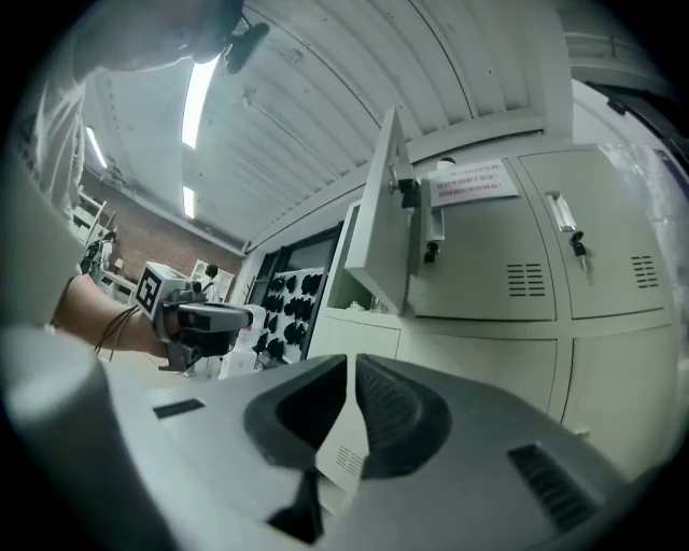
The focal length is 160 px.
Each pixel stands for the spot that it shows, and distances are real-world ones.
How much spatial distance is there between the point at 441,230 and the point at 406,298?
17.3 centimetres

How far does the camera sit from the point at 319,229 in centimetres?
235.8

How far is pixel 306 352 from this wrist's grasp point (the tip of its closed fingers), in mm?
1617

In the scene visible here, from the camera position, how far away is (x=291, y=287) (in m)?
2.344

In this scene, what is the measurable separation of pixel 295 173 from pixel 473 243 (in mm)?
2081

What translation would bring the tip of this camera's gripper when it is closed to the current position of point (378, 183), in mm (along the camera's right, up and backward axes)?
(39, 152, -56)

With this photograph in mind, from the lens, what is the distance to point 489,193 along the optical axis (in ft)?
0.923

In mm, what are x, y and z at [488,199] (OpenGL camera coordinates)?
(313, 168, -282)

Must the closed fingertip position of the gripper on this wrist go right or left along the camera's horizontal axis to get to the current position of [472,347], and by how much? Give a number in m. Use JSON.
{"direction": "right", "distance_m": 0.211}

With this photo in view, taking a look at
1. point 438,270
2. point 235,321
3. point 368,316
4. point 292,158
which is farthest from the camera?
point 292,158

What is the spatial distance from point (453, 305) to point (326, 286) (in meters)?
0.395

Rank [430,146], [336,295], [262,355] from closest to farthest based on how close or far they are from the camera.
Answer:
[336,295] → [430,146] → [262,355]

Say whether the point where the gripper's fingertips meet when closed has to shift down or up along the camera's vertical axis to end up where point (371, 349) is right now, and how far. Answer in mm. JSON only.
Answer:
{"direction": "down", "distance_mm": 120}

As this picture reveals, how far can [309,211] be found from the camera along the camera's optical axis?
208.9cm

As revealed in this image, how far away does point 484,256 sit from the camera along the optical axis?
0.844 ft

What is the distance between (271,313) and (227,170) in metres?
2.299

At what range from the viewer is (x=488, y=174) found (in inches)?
11.61

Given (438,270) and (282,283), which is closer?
(438,270)

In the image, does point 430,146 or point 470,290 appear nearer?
point 470,290

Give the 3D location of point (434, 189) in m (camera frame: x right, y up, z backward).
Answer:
(0.228, 0.227, -0.381)

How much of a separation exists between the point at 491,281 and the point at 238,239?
17.240 feet

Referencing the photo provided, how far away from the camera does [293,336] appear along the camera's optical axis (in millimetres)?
1829

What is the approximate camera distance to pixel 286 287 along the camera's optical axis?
2469 millimetres

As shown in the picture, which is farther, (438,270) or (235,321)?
(438,270)

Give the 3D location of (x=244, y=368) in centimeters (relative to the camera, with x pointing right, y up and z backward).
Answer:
(-109.1, -98.9, -138.2)

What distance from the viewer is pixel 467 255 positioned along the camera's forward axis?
280mm

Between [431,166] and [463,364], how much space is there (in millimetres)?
1387
